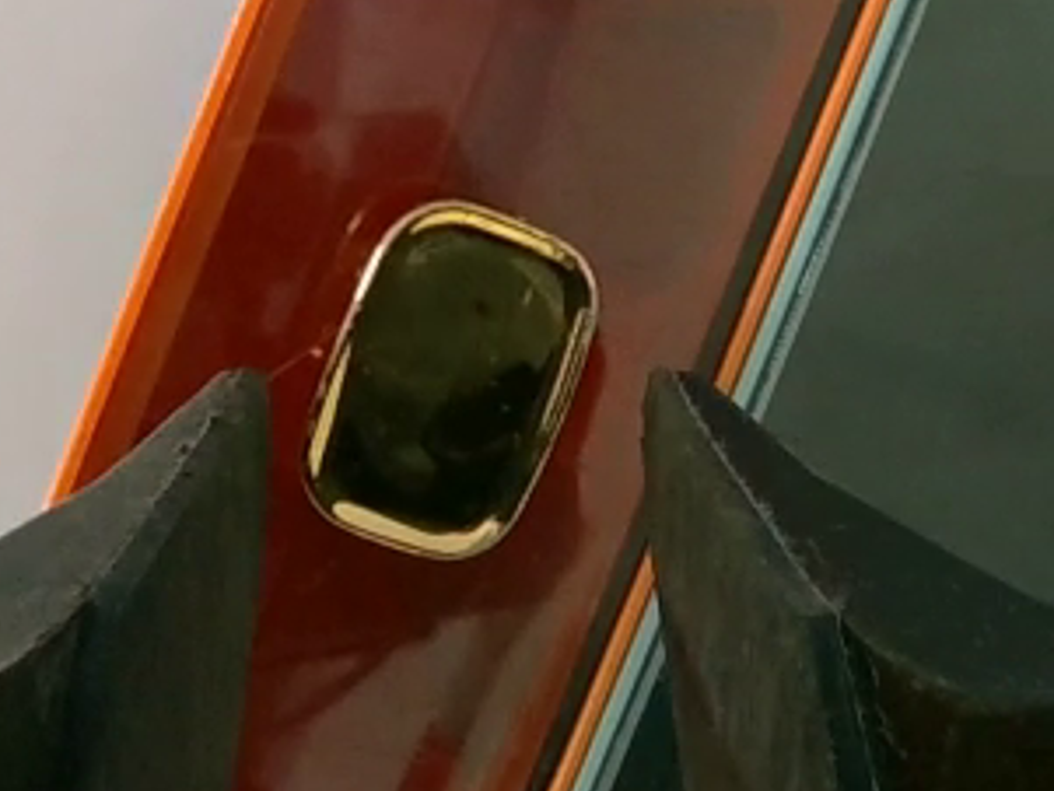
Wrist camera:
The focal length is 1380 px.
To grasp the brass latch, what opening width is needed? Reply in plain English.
Maybe 2.7 cm.

